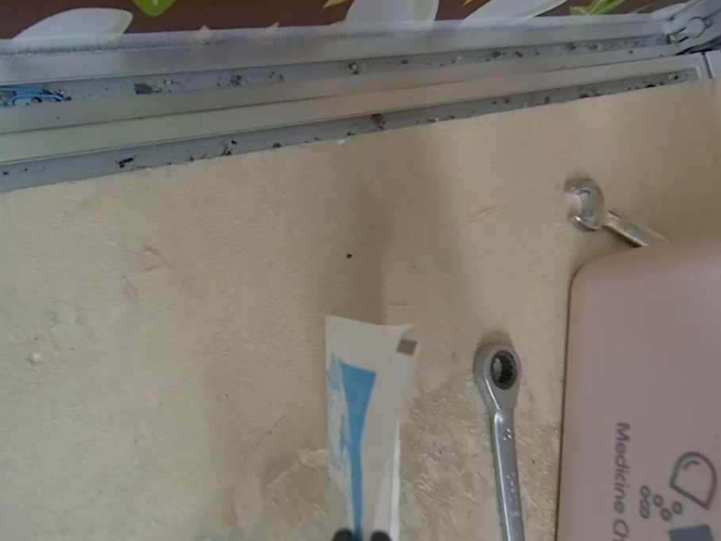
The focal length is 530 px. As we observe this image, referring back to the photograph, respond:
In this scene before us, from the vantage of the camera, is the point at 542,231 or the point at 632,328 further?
the point at 542,231

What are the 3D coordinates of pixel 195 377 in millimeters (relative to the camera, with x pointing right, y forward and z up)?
(-57, 184, -34)

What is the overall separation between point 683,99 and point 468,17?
15.6cm

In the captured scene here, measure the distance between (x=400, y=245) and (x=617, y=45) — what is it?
0.978 ft

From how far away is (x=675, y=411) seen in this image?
20.8cm

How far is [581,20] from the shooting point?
0.39 m

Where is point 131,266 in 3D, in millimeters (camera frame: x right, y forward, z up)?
(-77, 180, 1)

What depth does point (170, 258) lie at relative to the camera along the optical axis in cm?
18.6

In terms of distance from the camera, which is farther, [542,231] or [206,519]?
[542,231]

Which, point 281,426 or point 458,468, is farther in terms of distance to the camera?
point 458,468

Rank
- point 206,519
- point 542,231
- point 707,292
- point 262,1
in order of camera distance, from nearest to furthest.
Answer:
point 206,519 → point 707,292 → point 262,1 → point 542,231

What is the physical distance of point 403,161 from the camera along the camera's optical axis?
23.9 centimetres

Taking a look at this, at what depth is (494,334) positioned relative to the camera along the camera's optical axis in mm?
249

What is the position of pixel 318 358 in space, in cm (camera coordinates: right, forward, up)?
(-1.6, 20.7, -3.2)

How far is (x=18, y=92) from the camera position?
215 mm

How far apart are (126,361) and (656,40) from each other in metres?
0.46

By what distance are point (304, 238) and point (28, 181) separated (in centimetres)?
9.5

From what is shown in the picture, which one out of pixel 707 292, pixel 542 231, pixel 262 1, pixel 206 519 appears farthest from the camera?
pixel 542 231

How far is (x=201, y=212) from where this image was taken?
0.19m

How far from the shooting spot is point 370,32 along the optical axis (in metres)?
0.29

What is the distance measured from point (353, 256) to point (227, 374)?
67 millimetres

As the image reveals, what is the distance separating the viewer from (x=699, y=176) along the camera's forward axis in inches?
13.72

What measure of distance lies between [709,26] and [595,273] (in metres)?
0.30
